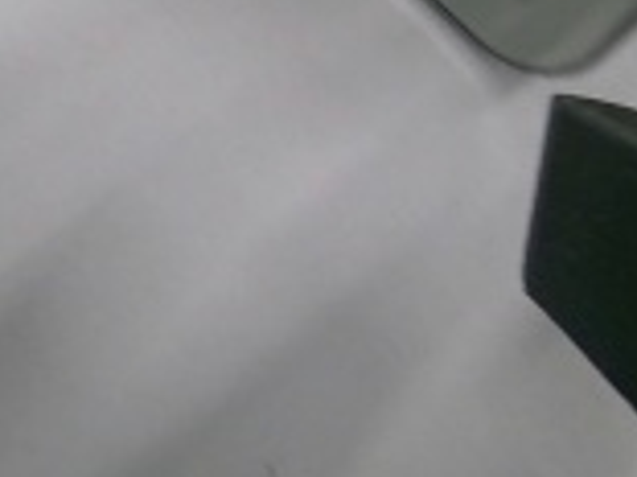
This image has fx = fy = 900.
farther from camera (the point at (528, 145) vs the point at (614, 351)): The point at (528, 145)
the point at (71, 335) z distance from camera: 5 inches
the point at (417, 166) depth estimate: 5 inches
